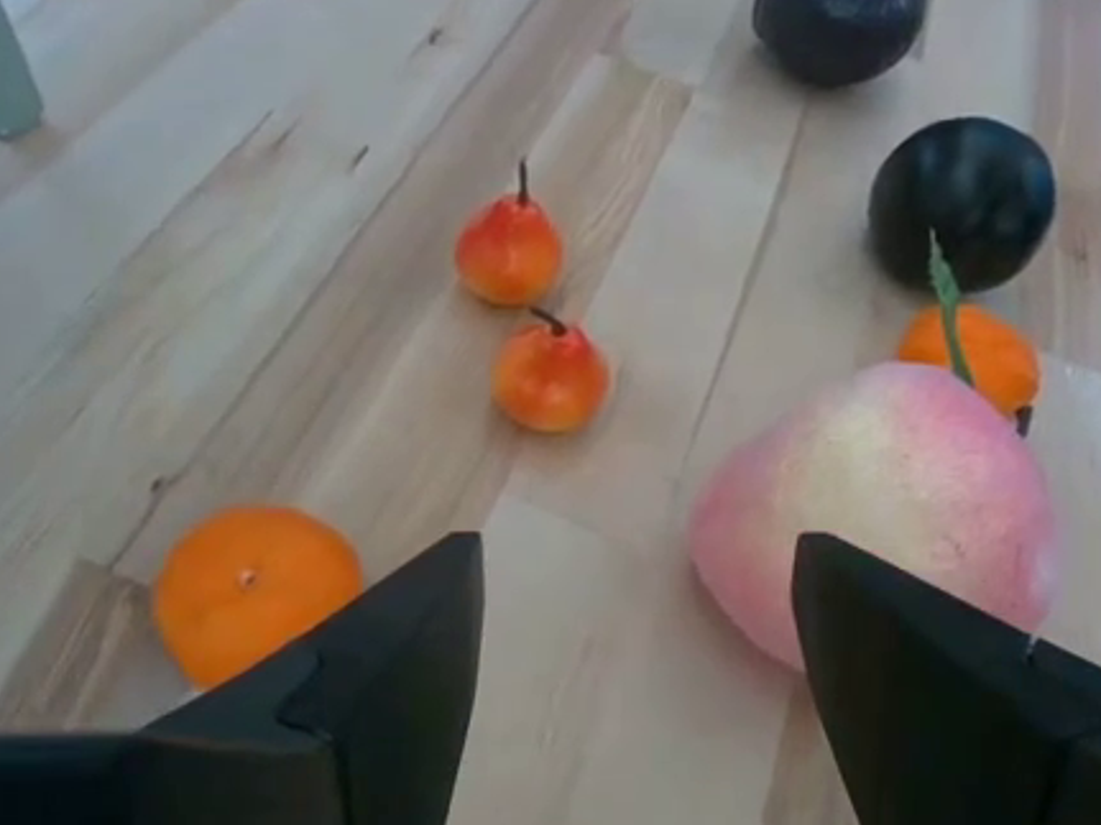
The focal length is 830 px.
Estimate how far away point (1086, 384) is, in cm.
28.3
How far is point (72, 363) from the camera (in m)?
0.225
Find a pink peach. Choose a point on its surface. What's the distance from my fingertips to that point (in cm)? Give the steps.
Where the fingertips would meet: at (654, 570), depth ≈ 11.0 cm
Pink peach: at (892, 466), depth ≈ 16.3 cm
Forward = object depth − fingertip depth = 16.3 − 11.0 = 5.3 cm
Right of the fingertips ≈ 5.2 cm
Down from the fingertips ≈ -1.1 cm
Total distance = √(forward² + right² + down²) = √(5.3² + 5.2² + (-1.1)²) = 7.5 cm
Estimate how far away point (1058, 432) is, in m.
0.270
